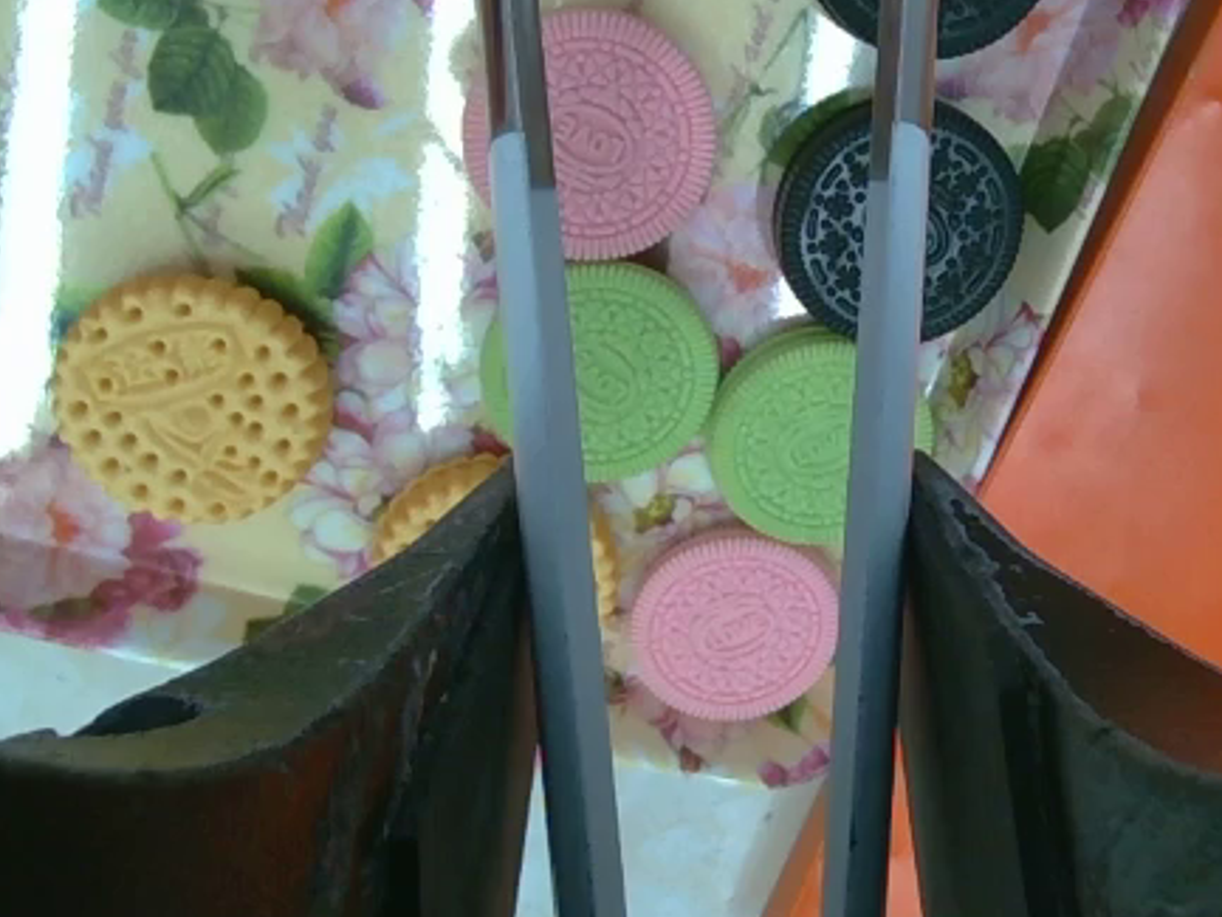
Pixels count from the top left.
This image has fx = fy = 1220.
Where would you grab the floral tray at (136, 52), its left or right side, to pull it out toward the nearest side edge of the image?
Answer:
left
If this photo were printed on thin paper and viewed from the front, which side would the orange cookie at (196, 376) be on, left or right?
Answer:
left
Is the orange cookie farther from the right or left edge of the photo?
Answer:
right
